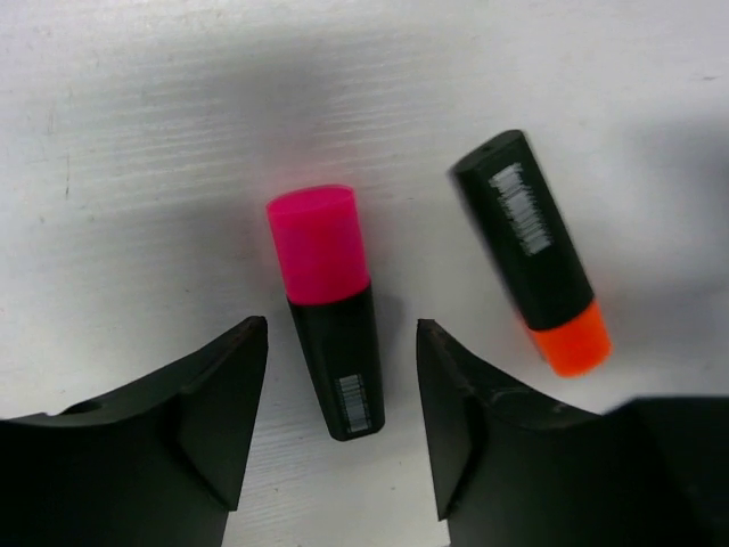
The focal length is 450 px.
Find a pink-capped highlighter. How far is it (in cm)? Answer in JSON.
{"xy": [314, 222], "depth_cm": 12.7}
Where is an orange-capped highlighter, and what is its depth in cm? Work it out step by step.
Position in the image: (499, 181)
Edges: (500, 273), (570, 240)
Size in the image = sqrt((570 - 500)^2 + (273 - 240)^2) = 77 px
True size ≈ 2.5 cm
Depth = focal length * true size / size in the image = 450 * 2.5 / 77 = 14.6 cm
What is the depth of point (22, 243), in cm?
12.8
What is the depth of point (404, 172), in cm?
14.1
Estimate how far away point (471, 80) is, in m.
0.130
